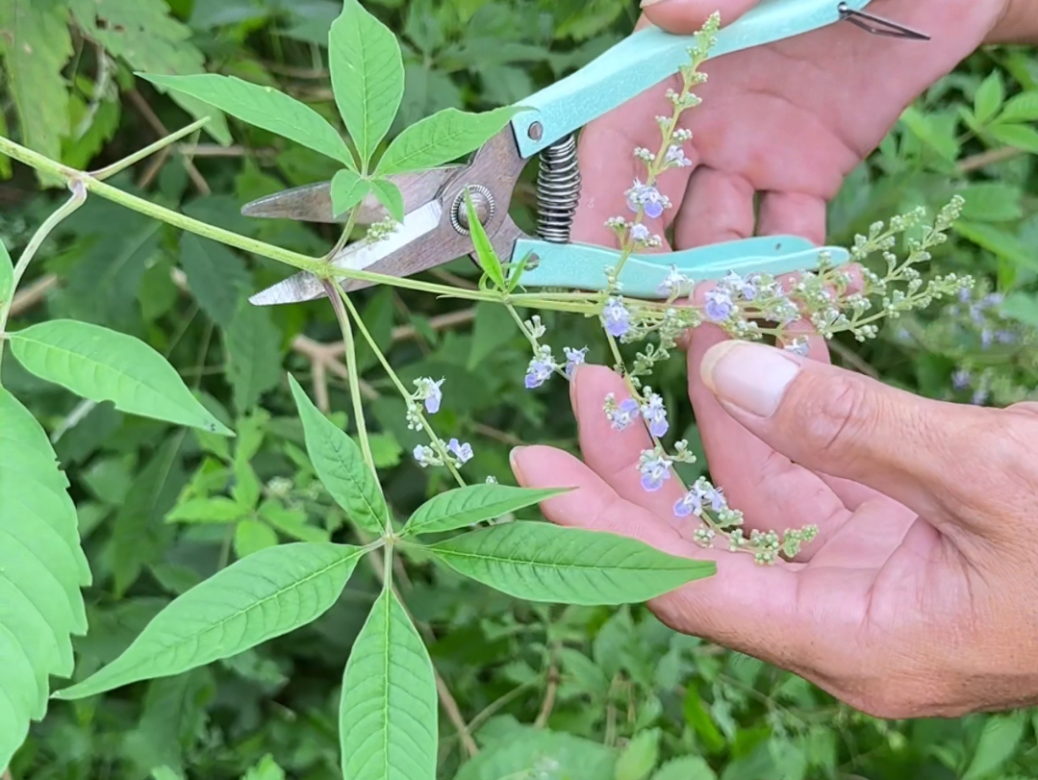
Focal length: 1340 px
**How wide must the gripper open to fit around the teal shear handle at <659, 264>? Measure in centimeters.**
1.3 centimeters

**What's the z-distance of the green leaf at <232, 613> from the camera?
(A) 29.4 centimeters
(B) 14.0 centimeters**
A

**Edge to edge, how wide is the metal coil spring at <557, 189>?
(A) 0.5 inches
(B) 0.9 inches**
A

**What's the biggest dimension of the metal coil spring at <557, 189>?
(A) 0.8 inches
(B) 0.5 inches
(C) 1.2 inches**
C

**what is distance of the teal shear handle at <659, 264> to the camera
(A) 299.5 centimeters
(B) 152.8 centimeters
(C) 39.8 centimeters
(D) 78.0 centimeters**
C

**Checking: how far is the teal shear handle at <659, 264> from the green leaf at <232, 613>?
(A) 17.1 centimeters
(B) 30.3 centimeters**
A

